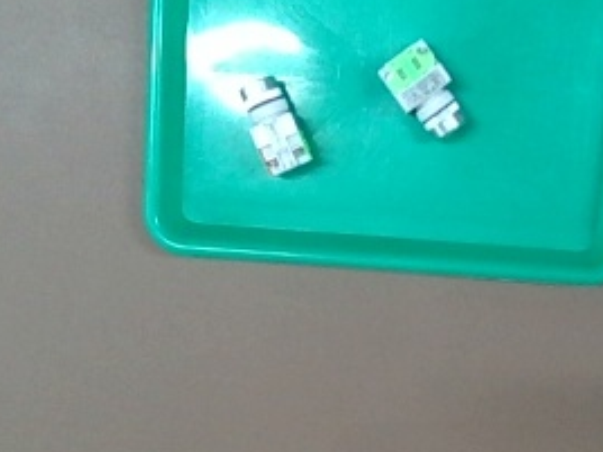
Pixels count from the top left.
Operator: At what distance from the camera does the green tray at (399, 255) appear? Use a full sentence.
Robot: The green tray at (399, 255) has a depth from the camera of 0.603 meters.
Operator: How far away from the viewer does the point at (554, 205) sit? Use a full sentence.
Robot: The distance between the lens and the point at (554, 205) is 0.605 meters.
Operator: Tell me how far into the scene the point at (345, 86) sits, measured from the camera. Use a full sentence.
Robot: The scene depth at the point at (345, 86) is 0.615 meters.
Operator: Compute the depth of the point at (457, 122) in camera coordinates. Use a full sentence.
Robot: In camera coordinates, the point at (457, 122) has a depth of 0.587 meters.
